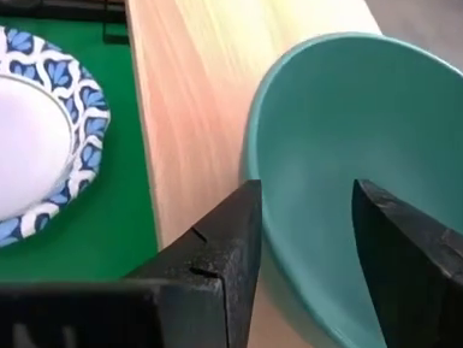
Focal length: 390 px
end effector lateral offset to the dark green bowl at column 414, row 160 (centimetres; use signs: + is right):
5.9
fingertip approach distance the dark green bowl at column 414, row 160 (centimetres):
8.7
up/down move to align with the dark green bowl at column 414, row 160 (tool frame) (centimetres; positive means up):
-2.6
